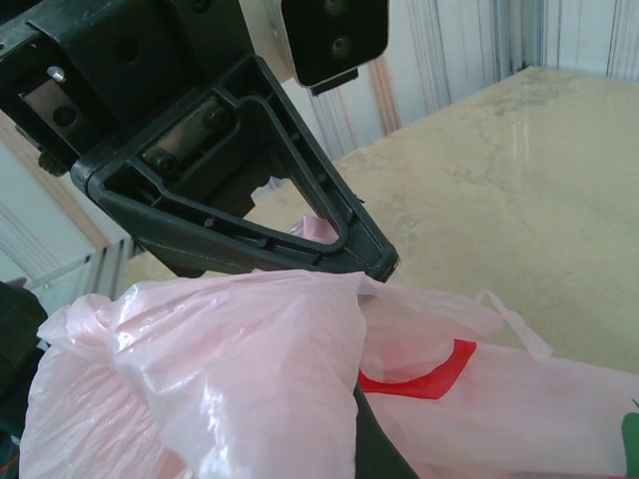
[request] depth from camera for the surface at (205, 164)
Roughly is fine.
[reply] approx. 5 inches
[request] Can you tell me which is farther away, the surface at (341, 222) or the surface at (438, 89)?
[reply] the surface at (438, 89)
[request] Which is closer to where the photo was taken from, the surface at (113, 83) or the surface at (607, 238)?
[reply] the surface at (113, 83)
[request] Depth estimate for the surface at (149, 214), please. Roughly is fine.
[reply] approx. 4 inches
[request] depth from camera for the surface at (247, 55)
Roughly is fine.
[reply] approx. 5 inches
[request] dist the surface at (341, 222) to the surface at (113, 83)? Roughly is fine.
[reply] approx. 3 inches
